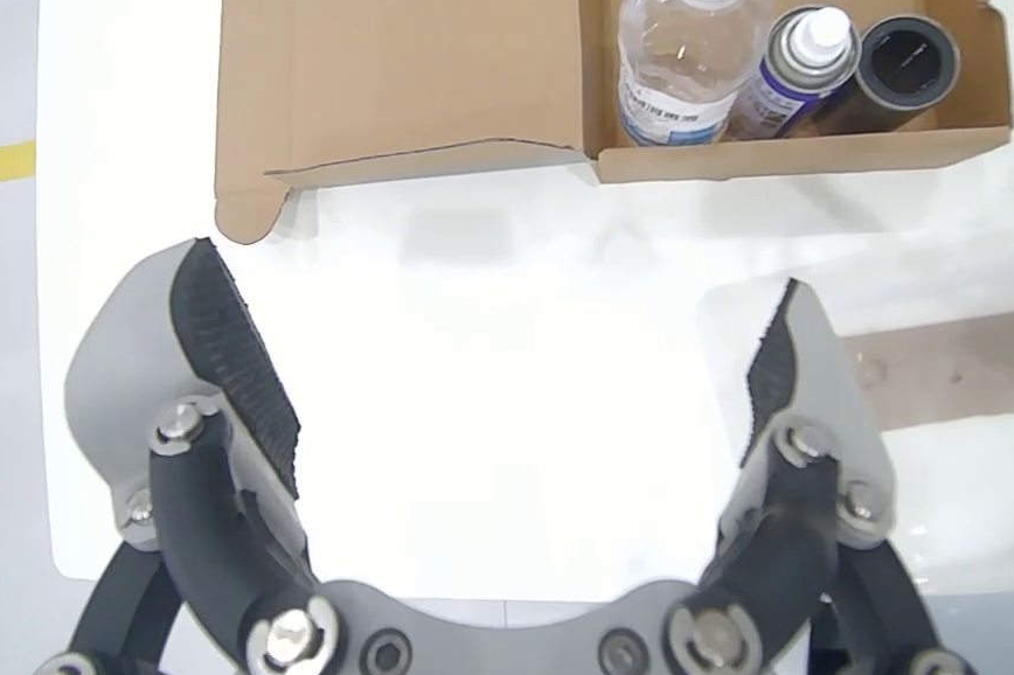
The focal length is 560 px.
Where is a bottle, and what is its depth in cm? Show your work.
Position in the image: (696, 20)
Edges: (619, 22), (771, 22)
Span in pixels = 771 - 619 = 152 px
Physical span: about 6.1 cm
Distance = focal length * physical span / span in pixels = 560 * 6.1 / 152 = 22.5 cm
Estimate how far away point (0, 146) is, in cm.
141.9
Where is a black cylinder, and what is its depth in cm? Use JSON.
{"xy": [909, 58], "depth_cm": 28.3}
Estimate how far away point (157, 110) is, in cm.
43.7
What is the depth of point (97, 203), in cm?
44.4
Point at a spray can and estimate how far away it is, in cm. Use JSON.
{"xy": [815, 41], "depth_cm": 24.3}
